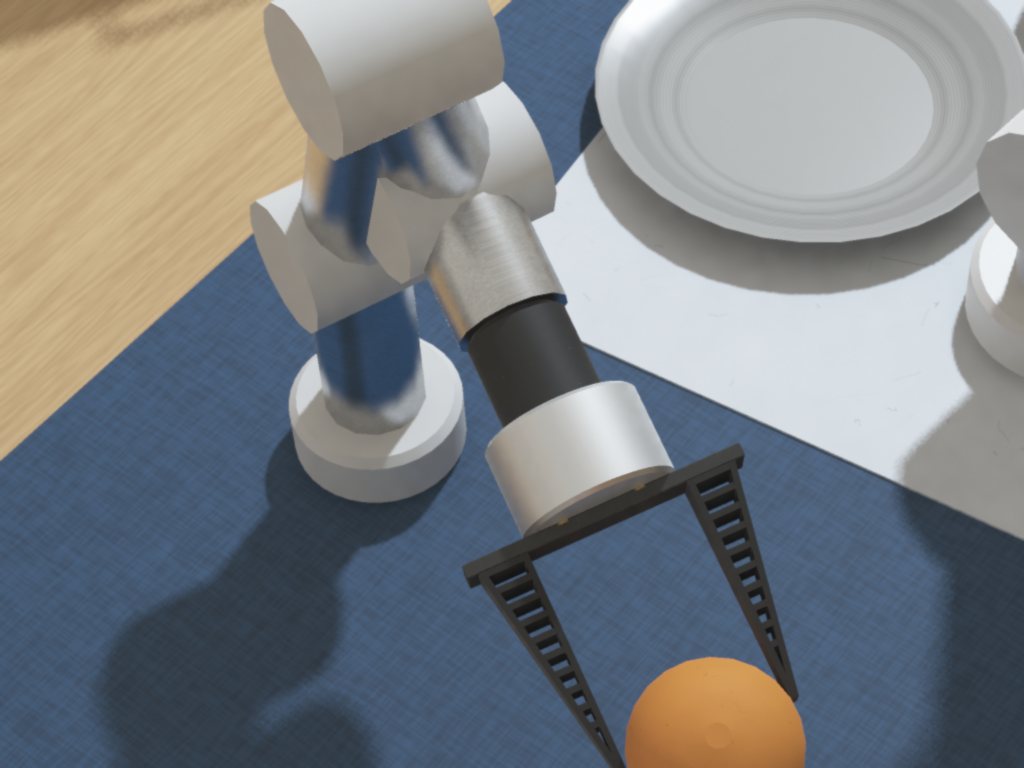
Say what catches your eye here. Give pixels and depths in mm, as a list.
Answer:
- plate [809, 108]: 1363 mm

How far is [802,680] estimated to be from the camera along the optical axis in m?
1.149

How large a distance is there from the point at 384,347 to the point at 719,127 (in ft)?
0.958

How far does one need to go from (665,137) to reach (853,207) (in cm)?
11.0

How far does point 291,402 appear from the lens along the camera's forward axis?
4.004 feet

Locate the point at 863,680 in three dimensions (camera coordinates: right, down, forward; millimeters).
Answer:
(161, 135, 1148)

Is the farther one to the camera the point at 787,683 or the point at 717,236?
the point at 717,236

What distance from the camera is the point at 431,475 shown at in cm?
121.4

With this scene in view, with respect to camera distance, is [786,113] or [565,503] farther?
[786,113]

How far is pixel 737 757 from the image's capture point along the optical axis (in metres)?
0.946

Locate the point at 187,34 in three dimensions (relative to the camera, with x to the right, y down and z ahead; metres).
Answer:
(-0.303, -0.326, 2.346)

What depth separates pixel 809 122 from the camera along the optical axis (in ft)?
4.452

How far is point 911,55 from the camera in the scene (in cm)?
138.4

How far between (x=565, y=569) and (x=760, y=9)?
1.263ft

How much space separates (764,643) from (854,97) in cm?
46.8

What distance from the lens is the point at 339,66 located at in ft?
3.043

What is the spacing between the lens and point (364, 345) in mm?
1149

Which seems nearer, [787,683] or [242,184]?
[787,683]
